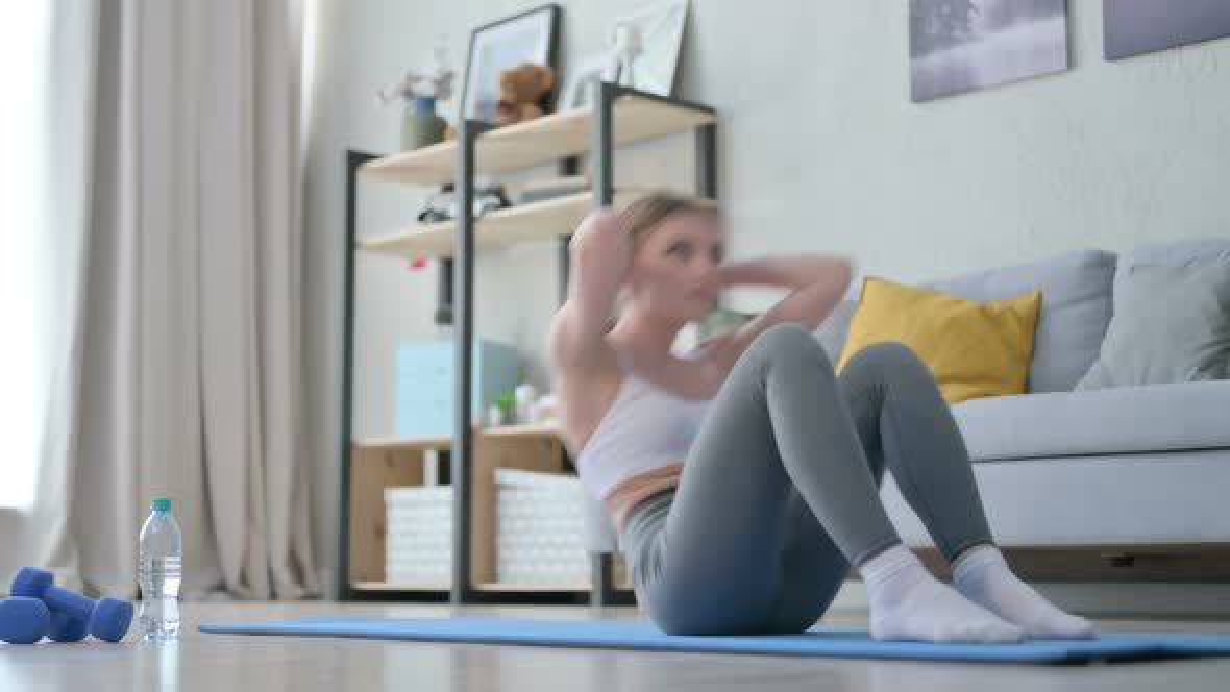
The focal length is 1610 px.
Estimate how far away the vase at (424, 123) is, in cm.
543.4
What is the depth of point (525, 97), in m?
5.133
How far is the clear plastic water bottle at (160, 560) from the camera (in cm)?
266.0
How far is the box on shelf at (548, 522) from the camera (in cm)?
478.5
